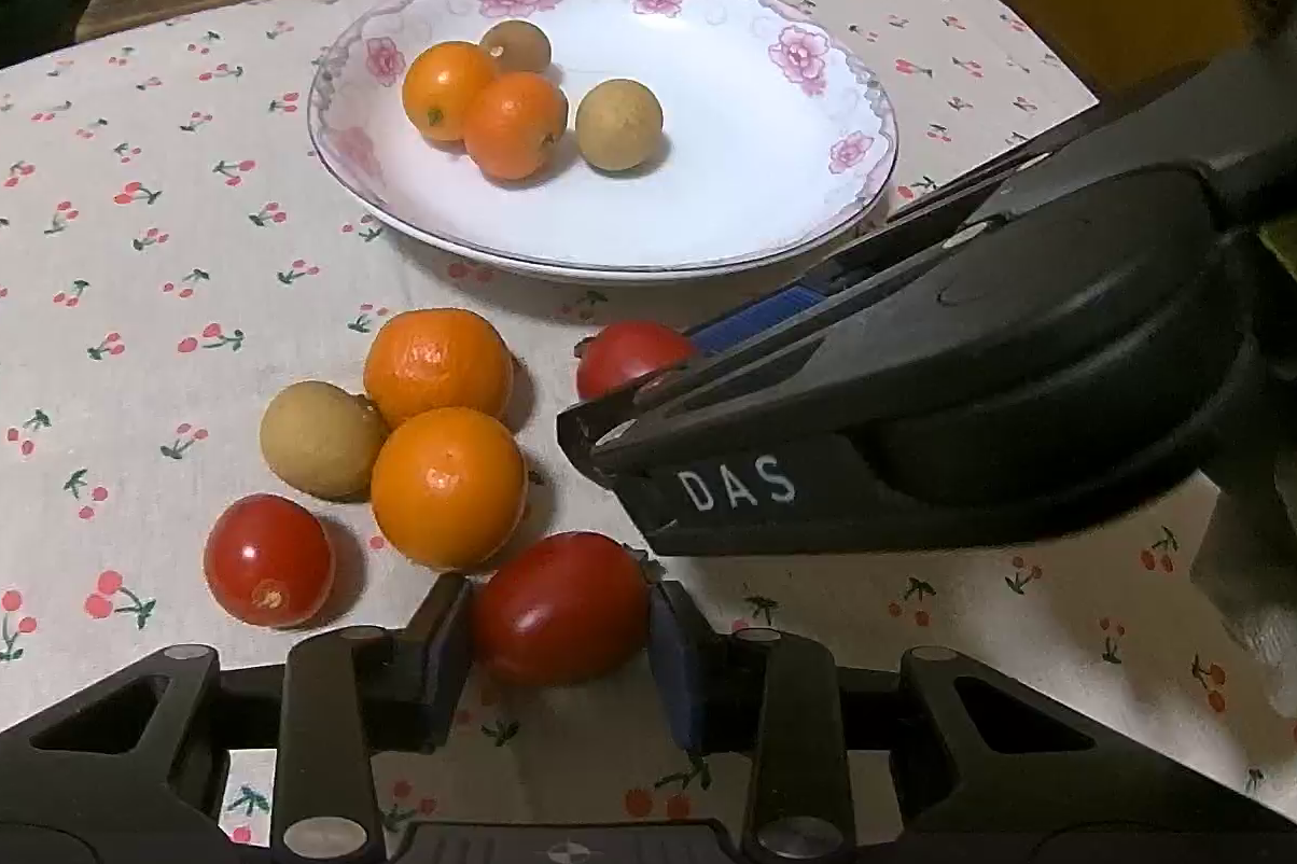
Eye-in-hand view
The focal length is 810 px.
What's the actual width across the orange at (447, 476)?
3.2 cm.
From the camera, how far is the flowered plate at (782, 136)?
26.0 cm.
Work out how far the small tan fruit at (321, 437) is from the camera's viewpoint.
17.0 cm.
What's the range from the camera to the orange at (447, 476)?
15.8 cm.
